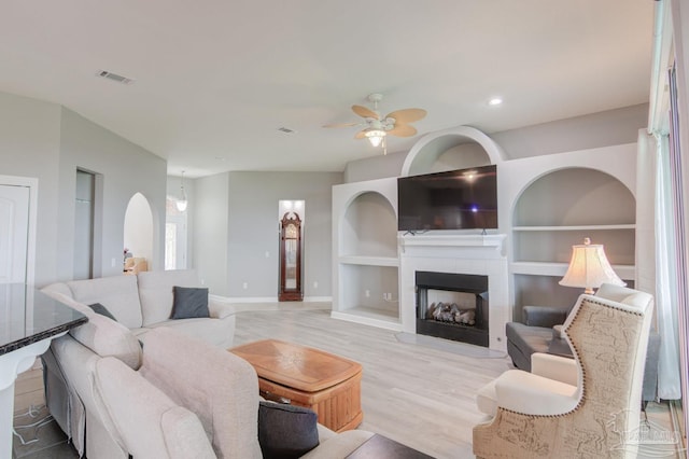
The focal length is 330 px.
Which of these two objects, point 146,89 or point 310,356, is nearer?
point 310,356

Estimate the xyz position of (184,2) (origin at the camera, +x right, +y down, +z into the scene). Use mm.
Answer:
(-1029, -1458, 2137)

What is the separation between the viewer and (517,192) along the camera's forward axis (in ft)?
13.7

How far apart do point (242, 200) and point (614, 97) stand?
22.0 ft

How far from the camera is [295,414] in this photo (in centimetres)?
132

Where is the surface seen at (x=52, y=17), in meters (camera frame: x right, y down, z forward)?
(-2.01, -1.46, 2.29)

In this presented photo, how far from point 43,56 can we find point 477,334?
5.35m

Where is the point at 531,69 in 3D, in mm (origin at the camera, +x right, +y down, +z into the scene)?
(1695, -1451, 3014)

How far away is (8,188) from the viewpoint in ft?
11.5

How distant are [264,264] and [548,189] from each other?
5747 mm

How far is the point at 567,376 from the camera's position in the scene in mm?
2176

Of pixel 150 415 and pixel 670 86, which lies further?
pixel 670 86

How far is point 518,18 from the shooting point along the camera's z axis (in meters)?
2.32

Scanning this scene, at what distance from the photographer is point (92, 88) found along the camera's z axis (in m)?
3.40

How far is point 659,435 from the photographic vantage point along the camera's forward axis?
2.37m

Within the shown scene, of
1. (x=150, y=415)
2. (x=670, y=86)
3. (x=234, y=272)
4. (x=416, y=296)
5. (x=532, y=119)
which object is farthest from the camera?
(x=234, y=272)

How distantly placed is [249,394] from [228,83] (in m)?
3.06

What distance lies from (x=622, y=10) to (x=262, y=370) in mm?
3552

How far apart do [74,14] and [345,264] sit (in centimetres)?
482

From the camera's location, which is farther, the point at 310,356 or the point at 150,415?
the point at 310,356

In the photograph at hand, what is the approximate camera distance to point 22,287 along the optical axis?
9.08 feet

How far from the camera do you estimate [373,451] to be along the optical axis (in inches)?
46.0

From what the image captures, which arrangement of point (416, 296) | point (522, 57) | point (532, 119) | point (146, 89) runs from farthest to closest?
point (416, 296), point (532, 119), point (146, 89), point (522, 57)
